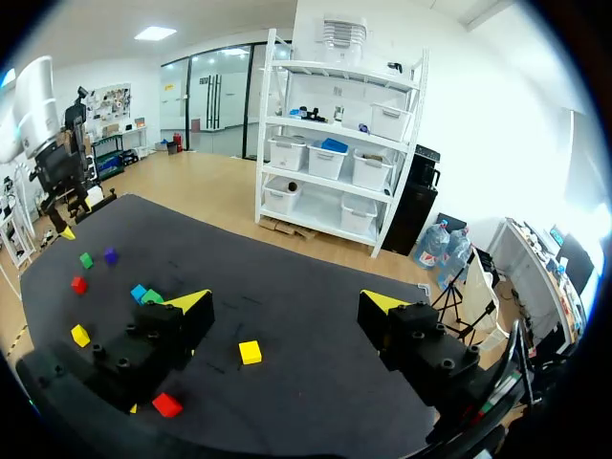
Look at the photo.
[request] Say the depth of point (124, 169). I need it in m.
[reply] Roughly 2.89 metres
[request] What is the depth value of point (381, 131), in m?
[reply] Roughly 1.18 metres
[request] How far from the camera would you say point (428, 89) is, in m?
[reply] Roughly 1.28 metres
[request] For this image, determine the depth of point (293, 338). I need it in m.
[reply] Roughly 0.32 metres
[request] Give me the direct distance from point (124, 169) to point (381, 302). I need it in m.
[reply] Roughly 4.52 metres
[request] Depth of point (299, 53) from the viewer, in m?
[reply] Roughly 1.39 metres
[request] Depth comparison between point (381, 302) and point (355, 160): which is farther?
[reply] Point (355, 160)
